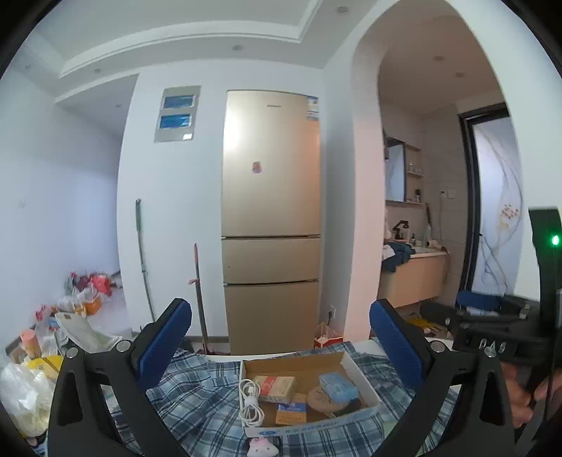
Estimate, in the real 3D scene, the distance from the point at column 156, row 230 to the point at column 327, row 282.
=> About 4.6 feet
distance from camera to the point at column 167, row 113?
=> About 4.4 feet
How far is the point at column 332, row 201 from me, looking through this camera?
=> About 5.2 feet
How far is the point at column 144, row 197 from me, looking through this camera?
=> About 4.6 feet
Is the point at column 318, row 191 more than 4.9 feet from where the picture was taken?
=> No
